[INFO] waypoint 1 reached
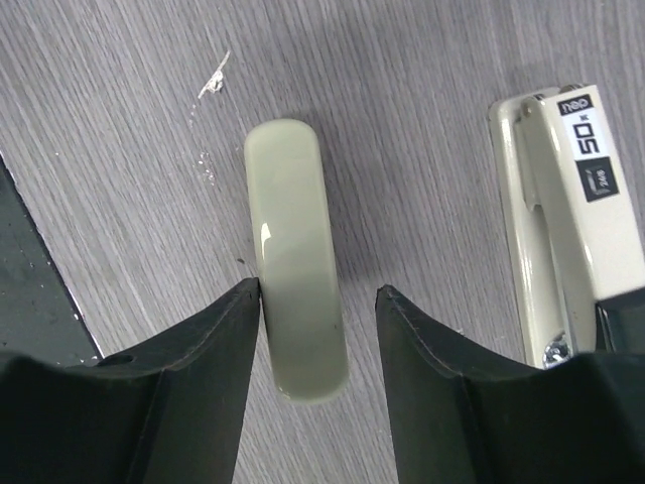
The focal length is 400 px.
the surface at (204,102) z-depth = 6.7 in
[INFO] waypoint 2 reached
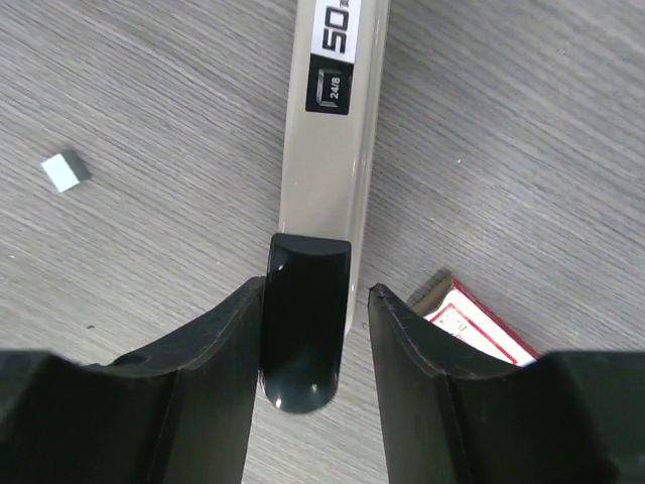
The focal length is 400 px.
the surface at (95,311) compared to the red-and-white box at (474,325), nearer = the red-and-white box at (474,325)
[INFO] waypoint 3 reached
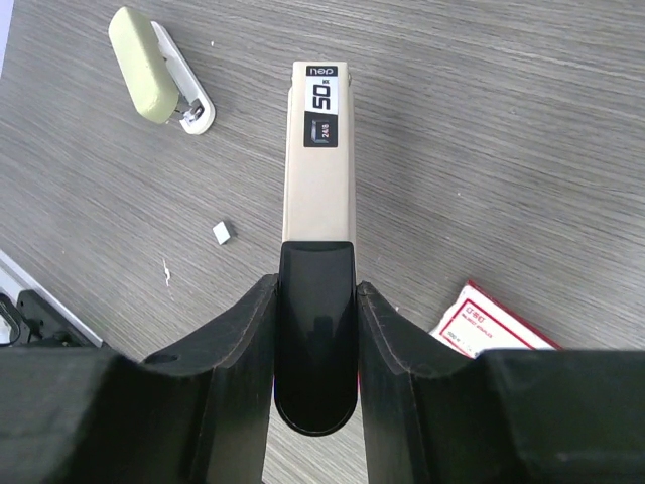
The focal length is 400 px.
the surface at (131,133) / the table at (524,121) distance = 12.2 in
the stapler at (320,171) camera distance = 5.8 in
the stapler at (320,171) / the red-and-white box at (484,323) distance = 5.0 in
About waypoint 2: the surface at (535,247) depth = 6.6 in
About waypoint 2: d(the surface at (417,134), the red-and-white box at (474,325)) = 3.3 in
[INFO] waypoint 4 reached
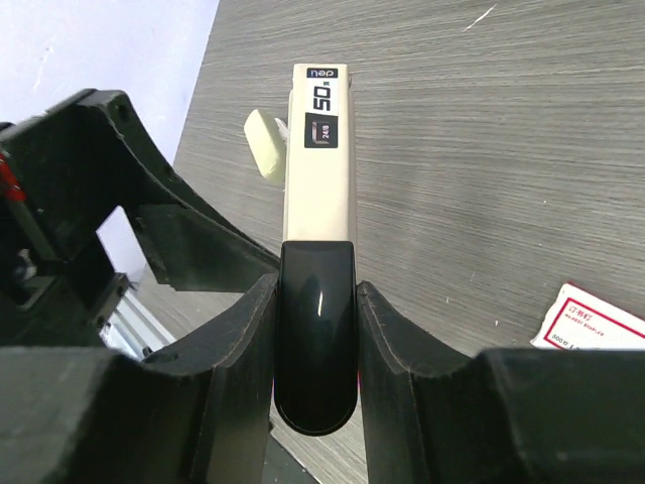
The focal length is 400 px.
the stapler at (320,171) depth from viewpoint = 5.8 in
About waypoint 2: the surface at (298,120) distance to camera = 4.6 in
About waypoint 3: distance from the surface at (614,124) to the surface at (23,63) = 20.9 in
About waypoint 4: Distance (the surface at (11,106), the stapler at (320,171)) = 21.0 in
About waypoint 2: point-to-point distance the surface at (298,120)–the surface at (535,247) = 4.6 in
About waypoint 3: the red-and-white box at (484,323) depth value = 8.3 in
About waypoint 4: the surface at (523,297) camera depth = 9.2 in
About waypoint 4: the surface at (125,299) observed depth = 24.4 in
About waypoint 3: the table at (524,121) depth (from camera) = 8.2 in
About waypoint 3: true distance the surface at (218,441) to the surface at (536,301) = 7.7 in
